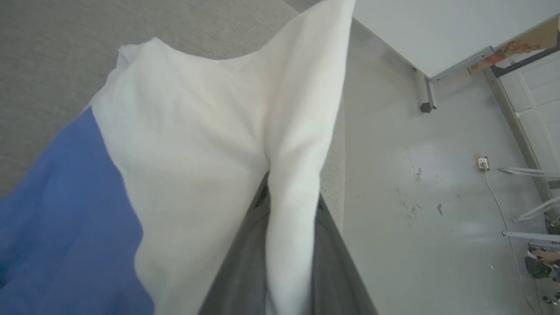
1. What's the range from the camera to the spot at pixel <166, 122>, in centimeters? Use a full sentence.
The spot at pixel <166, 122> sits 13.9 centimeters from the camera.
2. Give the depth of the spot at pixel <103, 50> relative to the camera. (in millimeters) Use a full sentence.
The range from the camera to the spot at pixel <103, 50> is 155 millimeters.
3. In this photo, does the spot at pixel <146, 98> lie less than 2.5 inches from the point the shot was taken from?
No.
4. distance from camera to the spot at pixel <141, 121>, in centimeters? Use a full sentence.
The z-distance from the camera to the spot at pixel <141, 121> is 13.8 centimeters.
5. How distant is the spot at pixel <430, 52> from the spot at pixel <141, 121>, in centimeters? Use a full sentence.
The distance from the spot at pixel <141, 121> to the spot at pixel <430, 52> is 133.8 centimeters.
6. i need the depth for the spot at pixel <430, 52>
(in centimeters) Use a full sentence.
From the viewpoint of this photo, the spot at pixel <430, 52> is 105.8 centimeters away.
